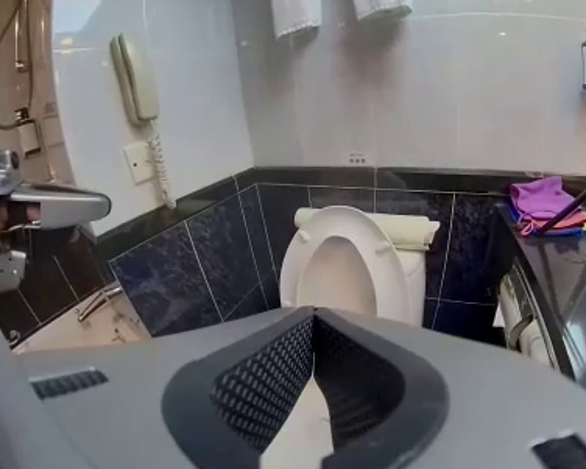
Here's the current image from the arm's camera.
Question: Estimate the distance from the camera to the upright seat seen at (301, 259). Reply in plain English.
Answer: It's about 661 mm away.

Question: Work out which of point (169, 27) and point (147, 2) is closer to the camera. Reply in plain English.
Answer: Point (147, 2) sits closer.

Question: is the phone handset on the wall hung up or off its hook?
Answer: the handset is hung up on the wall.

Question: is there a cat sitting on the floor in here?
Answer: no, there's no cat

Question: How far would I have to move to get from point (401, 256) to the upright seat seen at (301, 259) in a straight line? Reply in plain English.
Answer: 273 mm

Question: please estimate depth for point (128, 153)
Reply in plain English.
Answer: Depth: 475 mm.

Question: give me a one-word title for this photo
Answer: bathroom

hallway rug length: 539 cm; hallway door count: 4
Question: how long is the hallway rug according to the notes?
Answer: the hallway rug is 539 cm long.

